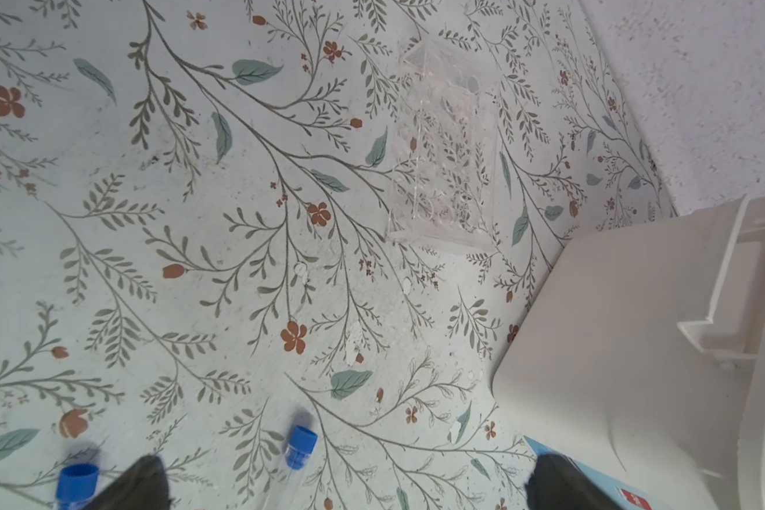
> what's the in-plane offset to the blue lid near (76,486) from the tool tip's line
Pointing the fingers straight at the blue lid near (76,486) calls for a shift of 12.3 cm left and 7.8 cm down.
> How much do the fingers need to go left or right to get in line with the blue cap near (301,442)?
Lining my fingers up with the blue cap near (301,442) takes a sideways move of 3.0 cm left.
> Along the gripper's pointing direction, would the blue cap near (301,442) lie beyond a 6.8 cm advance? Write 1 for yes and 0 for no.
1
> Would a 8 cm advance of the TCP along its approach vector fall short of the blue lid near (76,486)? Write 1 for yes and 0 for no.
0
